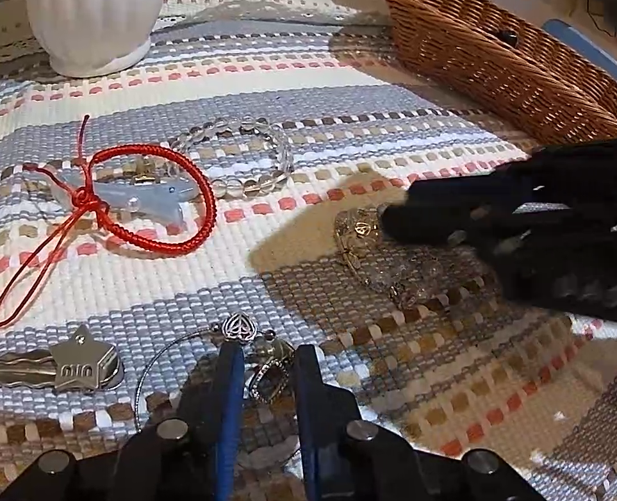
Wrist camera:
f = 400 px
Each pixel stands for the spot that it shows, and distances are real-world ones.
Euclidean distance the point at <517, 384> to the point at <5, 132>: 29.3 cm
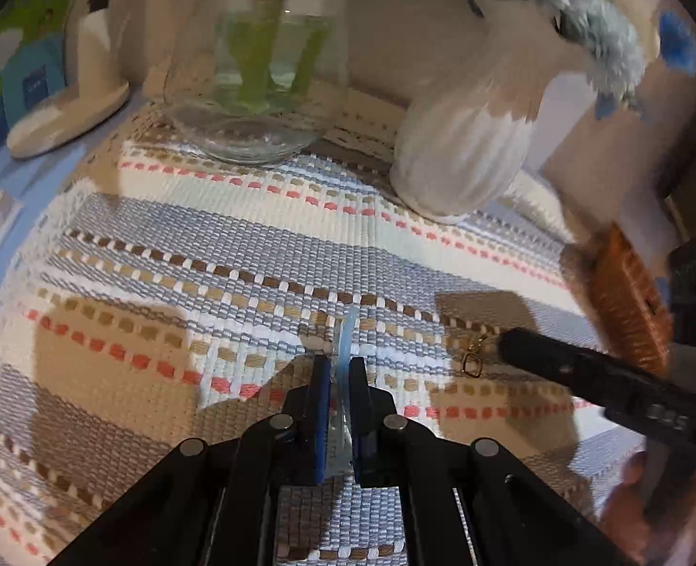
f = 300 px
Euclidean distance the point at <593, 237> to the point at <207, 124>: 51.5 cm
